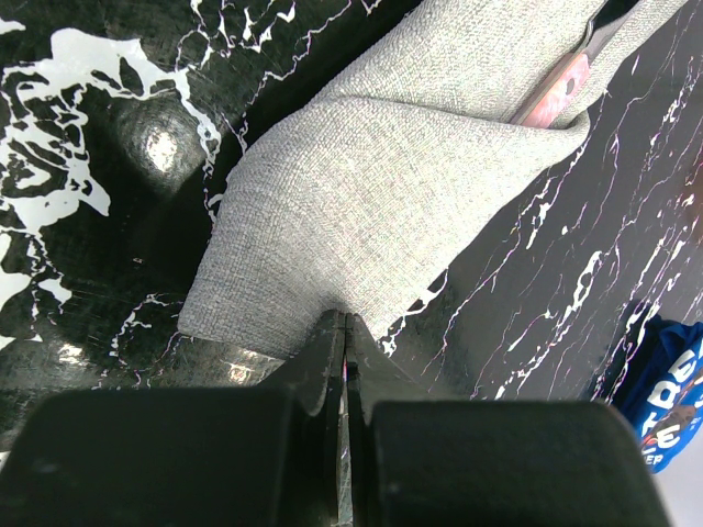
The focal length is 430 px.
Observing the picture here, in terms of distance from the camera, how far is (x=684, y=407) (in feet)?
1.703

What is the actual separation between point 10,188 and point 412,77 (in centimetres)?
11.1

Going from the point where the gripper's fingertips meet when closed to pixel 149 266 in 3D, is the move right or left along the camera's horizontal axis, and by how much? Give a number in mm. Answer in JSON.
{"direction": "left", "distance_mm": 56}

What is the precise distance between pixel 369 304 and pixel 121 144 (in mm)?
89

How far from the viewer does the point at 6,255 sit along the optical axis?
10.1 cm

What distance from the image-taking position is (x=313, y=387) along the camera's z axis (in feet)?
0.269

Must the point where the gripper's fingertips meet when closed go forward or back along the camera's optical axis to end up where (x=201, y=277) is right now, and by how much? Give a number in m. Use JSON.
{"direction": "back", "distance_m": 0.025}

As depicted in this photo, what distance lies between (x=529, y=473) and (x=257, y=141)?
113 millimetres

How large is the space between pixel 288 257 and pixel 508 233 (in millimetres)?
133

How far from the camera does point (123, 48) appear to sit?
3.93 inches

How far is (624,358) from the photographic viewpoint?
404mm

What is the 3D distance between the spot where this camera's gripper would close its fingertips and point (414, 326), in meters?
0.060

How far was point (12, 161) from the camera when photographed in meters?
0.095

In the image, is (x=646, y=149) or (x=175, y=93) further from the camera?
(x=646, y=149)

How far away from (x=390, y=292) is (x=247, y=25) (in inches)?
3.68

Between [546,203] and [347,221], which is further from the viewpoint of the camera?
[546,203]

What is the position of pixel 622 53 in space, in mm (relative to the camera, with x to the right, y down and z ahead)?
(116, -93, 183)

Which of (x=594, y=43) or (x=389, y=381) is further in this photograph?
(x=594, y=43)

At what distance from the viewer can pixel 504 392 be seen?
0.280m

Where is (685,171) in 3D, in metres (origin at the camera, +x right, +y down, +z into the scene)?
(0.257, -0.074, 0.327)

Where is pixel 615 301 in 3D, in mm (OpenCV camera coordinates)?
(208, 27, 336)

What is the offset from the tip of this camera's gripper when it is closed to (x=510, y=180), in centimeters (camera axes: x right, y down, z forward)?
(6.1, -5.2, 1.3)

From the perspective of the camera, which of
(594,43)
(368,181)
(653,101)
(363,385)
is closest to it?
(363,385)

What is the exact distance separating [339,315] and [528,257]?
14.5cm

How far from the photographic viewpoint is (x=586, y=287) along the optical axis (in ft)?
0.971

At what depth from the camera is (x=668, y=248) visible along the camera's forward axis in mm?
367

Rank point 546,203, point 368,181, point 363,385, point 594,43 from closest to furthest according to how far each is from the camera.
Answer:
1. point 363,385
2. point 368,181
3. point 594,43
4. point 546,203
